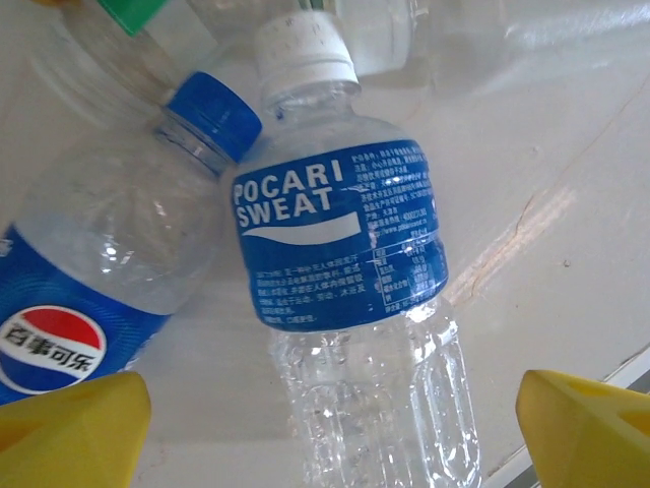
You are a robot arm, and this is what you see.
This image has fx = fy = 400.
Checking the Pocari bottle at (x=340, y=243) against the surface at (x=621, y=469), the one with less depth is the surface at (x=621, y=469).
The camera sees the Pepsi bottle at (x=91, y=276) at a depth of 111 mm.
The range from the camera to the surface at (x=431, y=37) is 158 mm.
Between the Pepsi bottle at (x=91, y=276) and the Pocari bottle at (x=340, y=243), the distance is 70 mm.
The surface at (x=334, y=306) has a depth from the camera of 105 mm.
